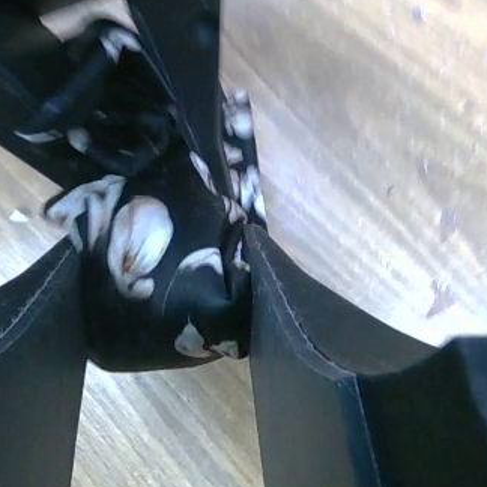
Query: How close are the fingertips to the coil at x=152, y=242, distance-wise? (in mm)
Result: 20 mm
